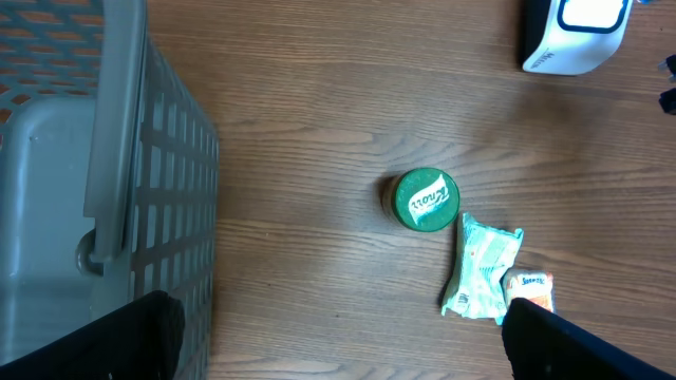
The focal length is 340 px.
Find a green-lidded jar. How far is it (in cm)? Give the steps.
Location: (420, 196)
Endpoints: (421, 168), (421, 231)
Size in pixels = 231 - 168 = 63 px
Actual size ≈ 6.2 cm
Distance from the camera = focal length · actual size / size in pixels = 340 · 6.2 / 63 = 33.5 cm
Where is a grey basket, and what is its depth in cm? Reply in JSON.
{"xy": [109, 140], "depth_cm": 14.8}
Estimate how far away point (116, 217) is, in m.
0.151
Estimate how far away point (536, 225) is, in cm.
42.9
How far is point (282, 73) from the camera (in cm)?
42.7
